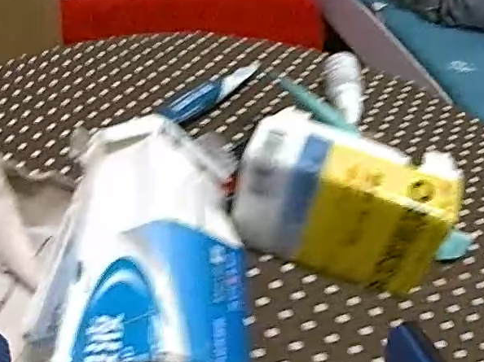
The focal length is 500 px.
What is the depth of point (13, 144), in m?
0.29
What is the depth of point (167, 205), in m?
0.21
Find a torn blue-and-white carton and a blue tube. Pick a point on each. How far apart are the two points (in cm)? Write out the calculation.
Torn blue-and-white carton: at (147, 277), depth ≈ 18.9 cm
Blue tube: at (209, 94), depth ≈ 31.5 cm
Gap in the image plane ≈ 9.9 cm
Depth gap = 31.5 - 18.9 = 12.6 cm
Distance = √(gap in the image plane² + depth gap²) = √(9.9² + 12.6²) = 16.0 cm
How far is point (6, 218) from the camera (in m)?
0.21
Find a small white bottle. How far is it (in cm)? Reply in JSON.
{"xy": [343, 82], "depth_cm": 32.3}
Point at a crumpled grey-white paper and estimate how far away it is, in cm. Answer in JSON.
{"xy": [13, 212], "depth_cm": 21.2}
